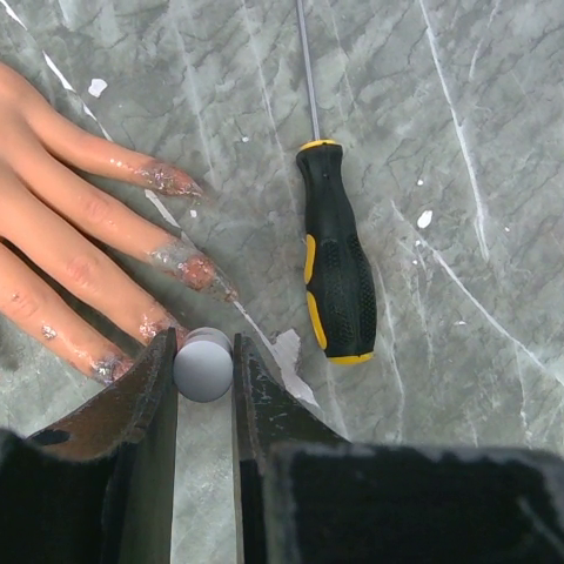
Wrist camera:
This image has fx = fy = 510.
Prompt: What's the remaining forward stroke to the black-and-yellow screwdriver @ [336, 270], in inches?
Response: 1.6in or so.

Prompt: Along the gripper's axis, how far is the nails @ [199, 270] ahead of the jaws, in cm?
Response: Looks like 3.7cm.

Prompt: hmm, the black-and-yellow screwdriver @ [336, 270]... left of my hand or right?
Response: I'd say right.

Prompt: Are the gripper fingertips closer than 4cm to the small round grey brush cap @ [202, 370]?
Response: Yes

